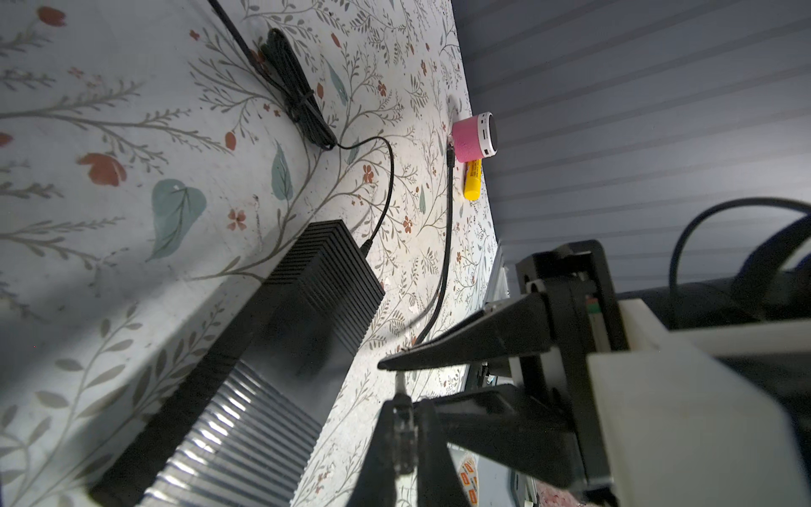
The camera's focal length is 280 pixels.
The yellow tube located at [471, 192] — how far ahead of the fingertips along the approach axis in centimetres?
=> 40.5
The gripper needs to line up with the yellow tube located at [471, 192]; what side-to-side move does that take in centimetres? Count right as positive.
=> 11.7
